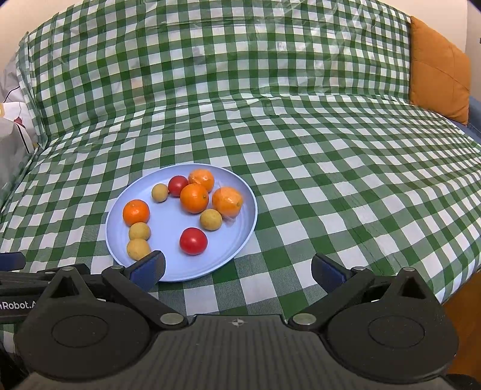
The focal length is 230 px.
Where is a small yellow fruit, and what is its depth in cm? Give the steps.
Pixel: (211, 218)
Edge pixels: (200, 219), (222, 219)
Size in pixels = 222 - 200 = 22 px
Physical size ≈ 2.7 cm
Depth = focal length * physical size / size in pixels = 230 * 2.7 / 22 = 28.2 cm
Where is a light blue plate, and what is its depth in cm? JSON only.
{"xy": [167, 222], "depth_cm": 29.0}
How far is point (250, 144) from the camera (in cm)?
42.5
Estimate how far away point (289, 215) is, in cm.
29.3
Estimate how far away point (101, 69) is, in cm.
46.3
